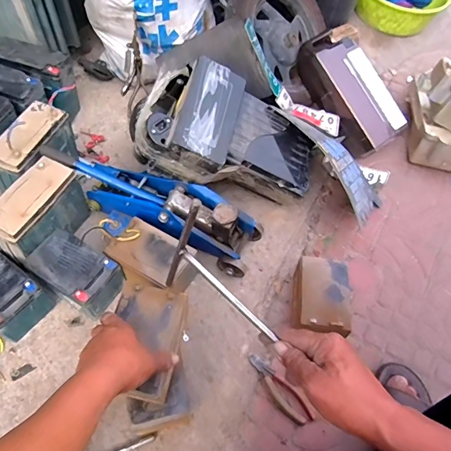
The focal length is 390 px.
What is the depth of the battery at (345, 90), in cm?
105.3
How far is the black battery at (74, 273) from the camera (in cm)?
75.0
